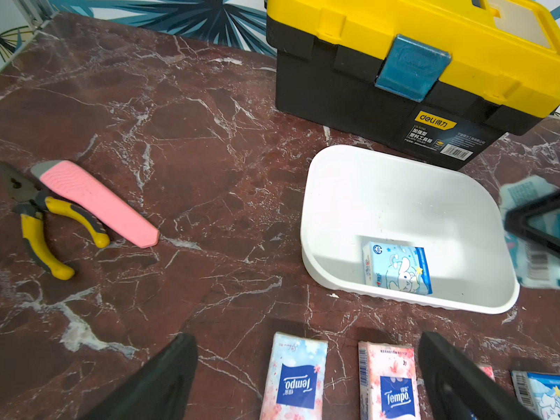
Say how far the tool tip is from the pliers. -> About 32.8 centimeters.
